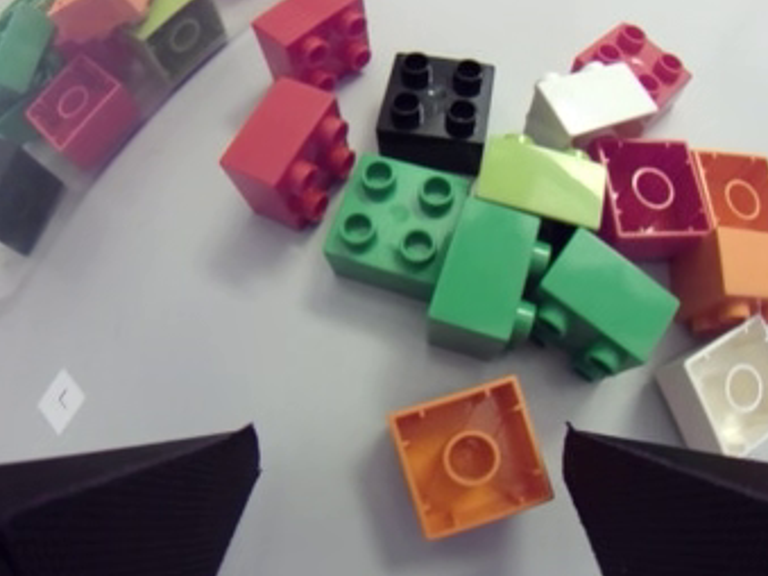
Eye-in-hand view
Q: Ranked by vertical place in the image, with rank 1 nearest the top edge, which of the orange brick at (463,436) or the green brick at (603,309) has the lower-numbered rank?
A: the green brick
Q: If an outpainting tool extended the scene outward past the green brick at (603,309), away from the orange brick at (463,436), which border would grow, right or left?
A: right
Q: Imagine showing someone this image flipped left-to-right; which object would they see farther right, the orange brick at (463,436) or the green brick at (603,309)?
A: the orange brick
